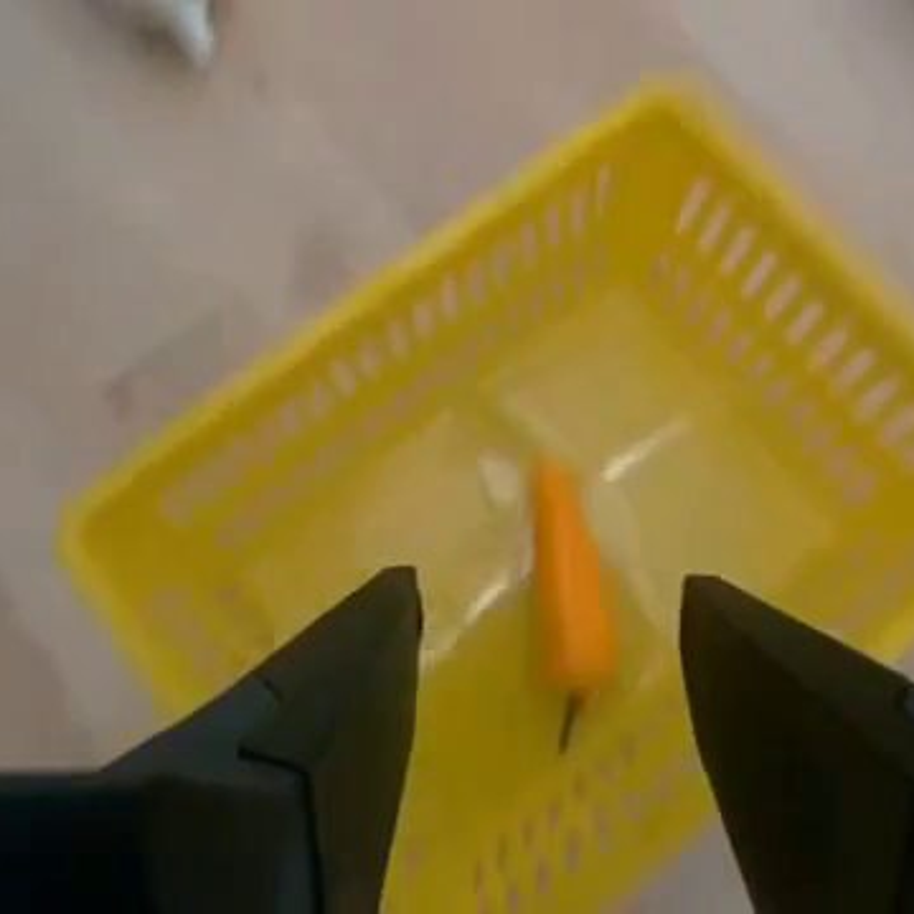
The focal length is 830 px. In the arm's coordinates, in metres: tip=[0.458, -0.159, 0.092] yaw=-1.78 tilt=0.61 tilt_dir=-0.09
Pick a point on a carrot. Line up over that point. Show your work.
Carrot: at (564, 605)
Going straight down, the gripper lands at: (557, 628)
Offset right in the image ≈ 0.002 m
Offset up in the image ≈ 0.005 m
Image right, in the arm's axes = (cos(yaw), sin(yaw)) = (cos(-1.78), sin(-1.78)) = (-0.208, -0.978)
Image up, in the arm's axes = (-sin(yaw), cos(yaw)) = (0.978, -0.208)
Move = offset right * image right + offset up * image up = 0.002 * (-0.208, -0.978) + 0.005 * (0.978, -0.208) = (0.004, -0.003) m
New position = tip + move = (0.458, -0.159) + (0.004, -0.003) = (0.462, -0.162) m
Length of the move = sqrt(0.004^2 + (-0.003)^2) = 0.005 m
Lined up already (within 0.02 m)? 0.005 < 0.02, so yes
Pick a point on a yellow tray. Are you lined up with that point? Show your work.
Yellow tray: at (884, 382)
Going straight down, the gripper lands at: (557, 628)
Offset right in the image ≈ 0.066 m
Offset up in the image ≈ 0.047 m
Image right, in the arm's axes = (cos(yaw), sin(yaw)) = (cos(-1.78), sin(-1.78)) = (-0.208, -0.978)
Image up, in the arm's axes = (-sin(yaw), cos(yaw)) = (0.978, -0.208)
Move = offset right * image right + offset up * image up = 0.066 * (-0.208, -0.978) + 0.047 * (0.978, -0.208) = (0.032, -0.074) m
New position = tip + move = (0.458, -0.159) + (0.032, -0.074) = (0.490, -0.233) m
Length of the move = sqrt(0.032^2 + (-0.074)^2) = 0.081 m
Lined up (within 0.02 m)? 0.081 >= 0.02, so no
